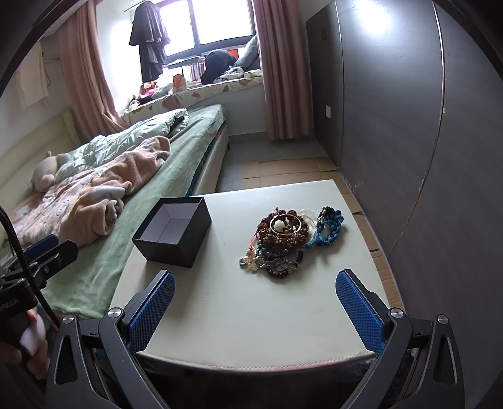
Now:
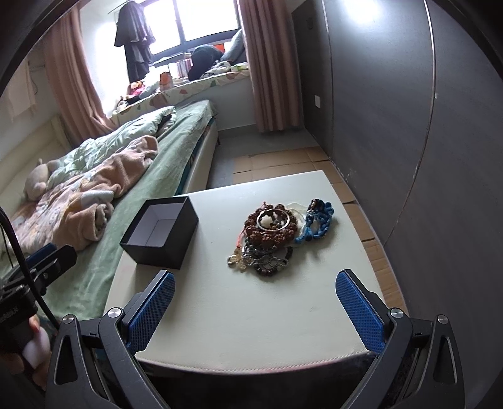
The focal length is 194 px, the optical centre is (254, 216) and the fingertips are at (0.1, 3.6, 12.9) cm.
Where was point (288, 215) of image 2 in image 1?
[300, 221]
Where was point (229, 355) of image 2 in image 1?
[238, 354]
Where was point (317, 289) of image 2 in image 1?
[325, 292]
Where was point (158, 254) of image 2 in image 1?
[171, 251]
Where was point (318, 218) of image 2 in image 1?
[329, 225]
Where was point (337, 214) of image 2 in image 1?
[346, 222]
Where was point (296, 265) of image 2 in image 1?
[306, 269]
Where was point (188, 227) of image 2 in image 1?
[202, 227]
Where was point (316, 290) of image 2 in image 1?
[324, 294]
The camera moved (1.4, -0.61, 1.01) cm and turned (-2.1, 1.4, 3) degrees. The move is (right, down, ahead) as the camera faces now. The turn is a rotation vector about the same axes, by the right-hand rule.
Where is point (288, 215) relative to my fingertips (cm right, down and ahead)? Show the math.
In image 1: (300, 221)
Lens distortion: small
With the camera's turn undone = (300, 221) rotated by (2.1, -1.4, -3) degrees = (295, 212)
Parallax in x = 295 - 288 = 7 px, too small to triangulate
Depth: about 31.4 cm
Right of the camera = (x - centre x) * depth / focal length = (288 - 254) * 31.4 / 194 = 5.5 cm
Down from the camera = (y - centre y) * depth / focal length = (215 - 216) * 31.4 / 194 = -0.2 cm
Offset = (right, down, depth) - fingertips = (5.5, -0.2, 31.4) - (0.1, 3.6, 12.9) = (5.4, -3.8, 18.5) cm
Between the fingers? no
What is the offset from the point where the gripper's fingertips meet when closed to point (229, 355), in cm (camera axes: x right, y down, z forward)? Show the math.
In image 1: (238, 354)
Lens distortion: too large to triangulate
Depth: about 18.6 cm
Right of the camera: about -2.9 cm
Down from the camera: about 16.5 cm
Offset = (right, down, depth) - fingertips = (-2.9, 16.5, 18.6) - (0.1, 3.6, 12.9) = (-3.0, 12.9, 5.7) cm
Between the fingers? no
